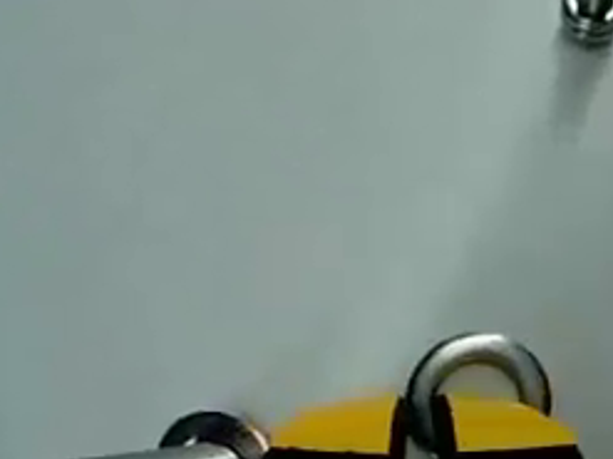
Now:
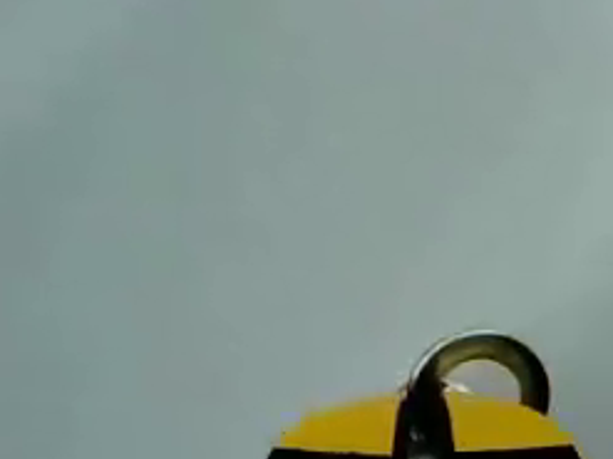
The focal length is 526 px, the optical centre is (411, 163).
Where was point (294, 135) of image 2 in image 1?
[37, 118]
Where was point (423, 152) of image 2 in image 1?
[165, 82]
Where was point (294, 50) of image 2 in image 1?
[37, 21]
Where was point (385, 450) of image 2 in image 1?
on the gripper
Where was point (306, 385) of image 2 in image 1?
[92, 428]
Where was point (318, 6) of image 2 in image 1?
out of view
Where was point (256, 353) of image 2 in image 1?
[40, 398]
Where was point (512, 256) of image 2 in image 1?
[291, 184]
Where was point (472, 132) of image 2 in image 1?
[222, 34]
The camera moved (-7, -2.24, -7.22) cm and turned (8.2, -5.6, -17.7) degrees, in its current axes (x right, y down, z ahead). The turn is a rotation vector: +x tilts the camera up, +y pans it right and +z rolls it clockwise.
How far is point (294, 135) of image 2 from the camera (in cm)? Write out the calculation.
In image 1: (37, 118)
Lens distortion: too large to triangulate
Depth ≈ 27.2 cm
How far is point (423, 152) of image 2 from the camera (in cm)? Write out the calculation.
In image 1: (165, 82)
Lens distortion: too large to triangulate
Depth ≈ 26.2 cm
